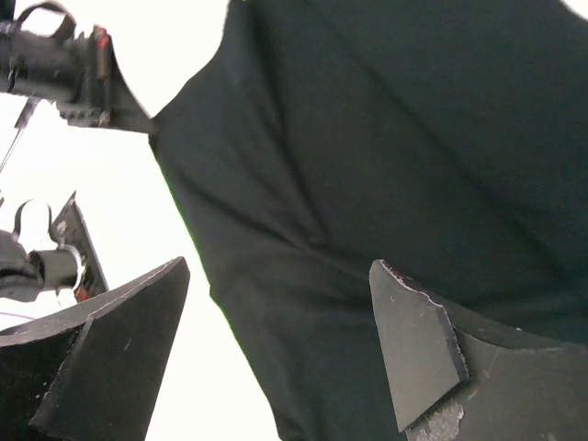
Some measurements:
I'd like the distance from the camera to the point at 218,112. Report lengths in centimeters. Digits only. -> 39.2
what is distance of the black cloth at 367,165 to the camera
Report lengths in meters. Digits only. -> 0.302
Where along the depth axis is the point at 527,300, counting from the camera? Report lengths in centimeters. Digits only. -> 24.0
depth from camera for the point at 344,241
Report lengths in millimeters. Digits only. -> 313
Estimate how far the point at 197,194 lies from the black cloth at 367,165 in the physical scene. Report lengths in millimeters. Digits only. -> 201
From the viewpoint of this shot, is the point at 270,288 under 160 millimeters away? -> No
